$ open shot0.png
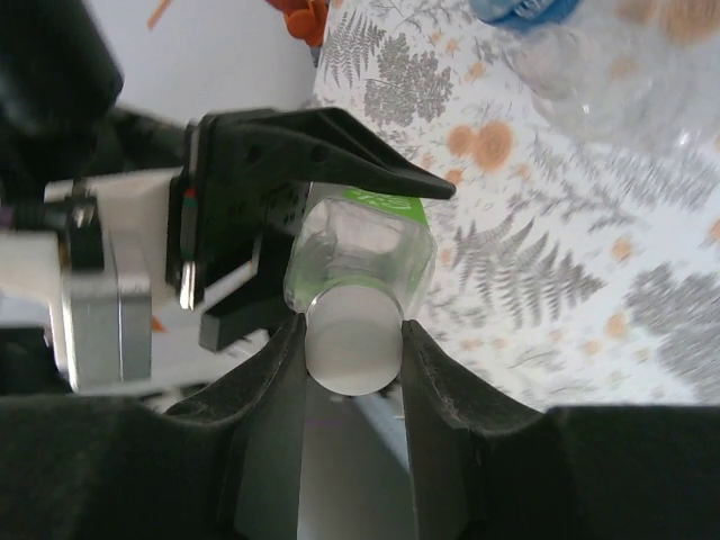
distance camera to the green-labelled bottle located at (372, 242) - 6.8 in.
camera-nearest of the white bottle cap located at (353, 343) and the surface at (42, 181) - The white bottle cap located at (353, 343).
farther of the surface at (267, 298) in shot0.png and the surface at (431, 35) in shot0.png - The surface at (431, 35) in shot0.png.
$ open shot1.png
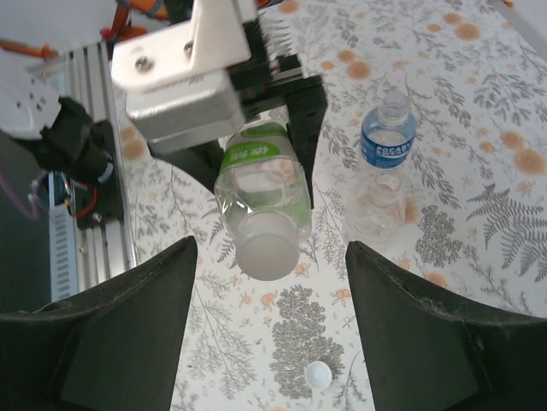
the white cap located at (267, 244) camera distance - 6.4 in.
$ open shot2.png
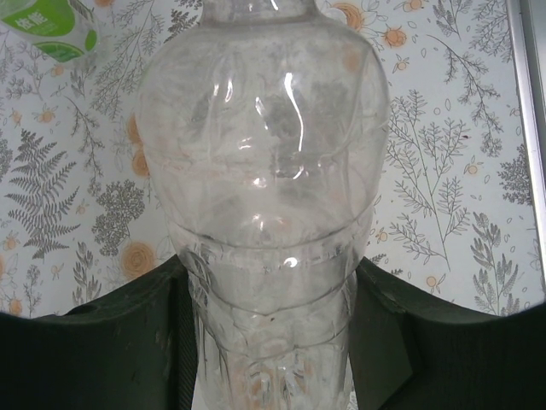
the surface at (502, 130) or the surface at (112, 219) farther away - The surface at (112, 219).
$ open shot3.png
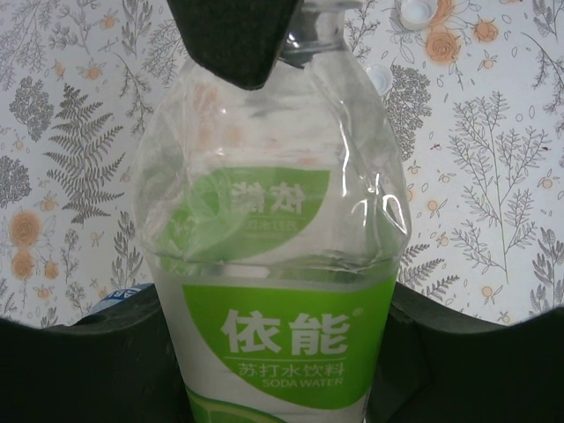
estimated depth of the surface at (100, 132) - 14.8 in.
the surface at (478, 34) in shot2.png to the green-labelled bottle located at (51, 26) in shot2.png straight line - 16.0 in.
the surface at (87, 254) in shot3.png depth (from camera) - 14.8 in.
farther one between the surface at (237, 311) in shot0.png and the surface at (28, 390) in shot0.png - The surface at (28, 390) in shot0.png.
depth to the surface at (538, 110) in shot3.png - 11.8 in.
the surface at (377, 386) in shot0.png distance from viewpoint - 5.7 in.
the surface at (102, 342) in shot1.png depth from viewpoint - 2.7 in.
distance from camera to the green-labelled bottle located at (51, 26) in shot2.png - 12.6 in.
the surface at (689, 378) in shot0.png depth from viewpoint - 11.7 in.
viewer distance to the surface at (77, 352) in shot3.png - 1.9 in.
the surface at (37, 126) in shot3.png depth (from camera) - 15.4 in.
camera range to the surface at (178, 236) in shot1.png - 19.4 in.
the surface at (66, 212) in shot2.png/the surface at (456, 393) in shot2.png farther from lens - The surface at (66, 212) in shot2.png.
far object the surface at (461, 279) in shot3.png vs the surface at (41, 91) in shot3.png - The surface at (41, 91) in shot3.png.
